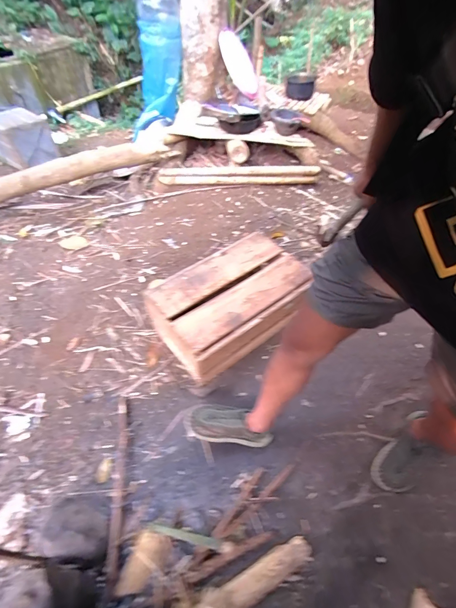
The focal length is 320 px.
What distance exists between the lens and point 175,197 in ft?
6.06

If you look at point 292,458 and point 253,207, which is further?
point 253,207

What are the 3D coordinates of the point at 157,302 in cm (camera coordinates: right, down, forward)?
(-24.0, -0.6, 108.3)

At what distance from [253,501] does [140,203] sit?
1.58m

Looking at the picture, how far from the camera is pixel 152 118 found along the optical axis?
2.18m

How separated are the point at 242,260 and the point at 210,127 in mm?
1135

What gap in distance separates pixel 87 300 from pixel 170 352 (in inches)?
17.93

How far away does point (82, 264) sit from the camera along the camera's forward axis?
1.52 meters

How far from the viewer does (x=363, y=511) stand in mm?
877

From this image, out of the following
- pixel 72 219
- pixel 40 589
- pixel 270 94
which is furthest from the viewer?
pixel 270 94

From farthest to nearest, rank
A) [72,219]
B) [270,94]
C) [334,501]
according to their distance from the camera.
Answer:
[270,94]
[72,219]
[334,501]

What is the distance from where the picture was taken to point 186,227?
1681 mm

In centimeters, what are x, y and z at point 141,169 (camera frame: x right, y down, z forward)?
(-53.1, -82.6, 195.0)

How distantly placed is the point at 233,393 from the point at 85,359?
56.1cm

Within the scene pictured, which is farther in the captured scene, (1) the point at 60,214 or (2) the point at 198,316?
(1) the point at 60,214

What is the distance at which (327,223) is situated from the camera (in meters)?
1.72

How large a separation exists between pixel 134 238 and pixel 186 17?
1.34m

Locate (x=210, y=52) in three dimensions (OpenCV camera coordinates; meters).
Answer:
(-0.106, -1.530, 1.924)

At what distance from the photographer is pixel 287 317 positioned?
124.1 centimetres

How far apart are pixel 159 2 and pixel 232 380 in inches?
85.12

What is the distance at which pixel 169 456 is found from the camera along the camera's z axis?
96.2 centimetres

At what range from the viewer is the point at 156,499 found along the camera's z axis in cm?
87.3

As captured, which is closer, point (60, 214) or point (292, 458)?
point (292, 458)
